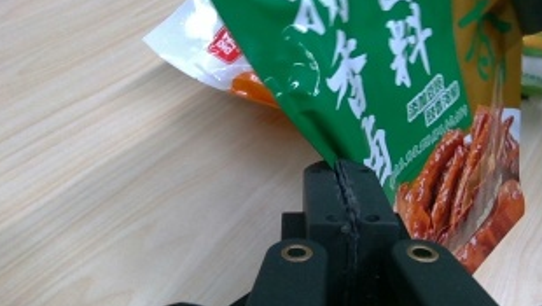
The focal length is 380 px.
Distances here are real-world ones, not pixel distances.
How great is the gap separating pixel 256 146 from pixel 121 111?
9.6 cm

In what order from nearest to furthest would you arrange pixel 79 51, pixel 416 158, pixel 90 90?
1. pixel 416 158
2. pixel 90 90
3. pixel 79 51

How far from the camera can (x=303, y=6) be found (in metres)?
0.09

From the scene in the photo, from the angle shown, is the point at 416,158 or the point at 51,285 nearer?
the point at 416,158

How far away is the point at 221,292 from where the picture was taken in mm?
195

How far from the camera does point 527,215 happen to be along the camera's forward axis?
0.734 feet

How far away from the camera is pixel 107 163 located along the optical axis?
24.1cm

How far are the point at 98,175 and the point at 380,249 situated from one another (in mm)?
203

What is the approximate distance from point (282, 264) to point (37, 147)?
0.23 metres

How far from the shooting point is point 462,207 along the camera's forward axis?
14.9cm

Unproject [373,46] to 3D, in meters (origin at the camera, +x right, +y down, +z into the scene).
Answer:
(0.028, -0.029, 0.101)

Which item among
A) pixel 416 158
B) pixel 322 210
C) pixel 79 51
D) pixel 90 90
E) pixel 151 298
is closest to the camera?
pixel 322 210

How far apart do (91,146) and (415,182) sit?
201mm

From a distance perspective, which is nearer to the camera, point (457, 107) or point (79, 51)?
point (457, 107)

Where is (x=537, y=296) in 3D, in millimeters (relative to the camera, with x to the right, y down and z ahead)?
(147, 79, 194)

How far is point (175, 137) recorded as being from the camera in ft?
0.84

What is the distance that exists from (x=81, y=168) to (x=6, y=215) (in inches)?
1.75

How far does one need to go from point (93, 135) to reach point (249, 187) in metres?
0.11

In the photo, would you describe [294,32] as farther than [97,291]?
No

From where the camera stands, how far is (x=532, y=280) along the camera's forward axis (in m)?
0.20

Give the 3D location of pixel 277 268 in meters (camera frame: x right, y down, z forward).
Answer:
(0.001, 0.020, 0.067)

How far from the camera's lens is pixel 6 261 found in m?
0.20

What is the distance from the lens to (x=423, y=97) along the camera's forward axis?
124mm
